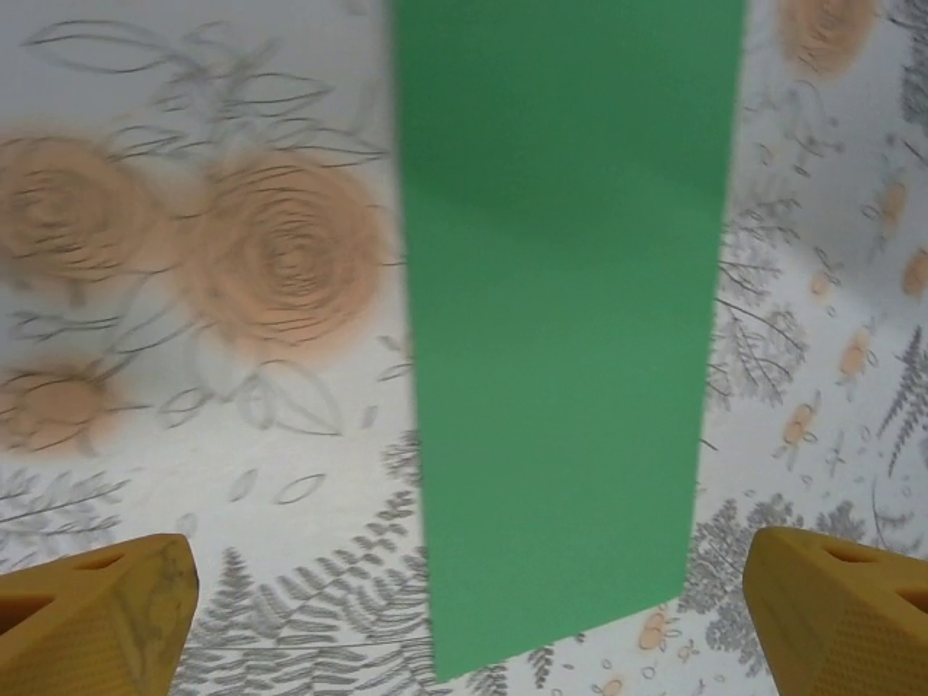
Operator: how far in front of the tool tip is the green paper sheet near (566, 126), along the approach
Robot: approximately 3 inches
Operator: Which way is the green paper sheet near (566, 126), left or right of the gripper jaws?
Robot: right
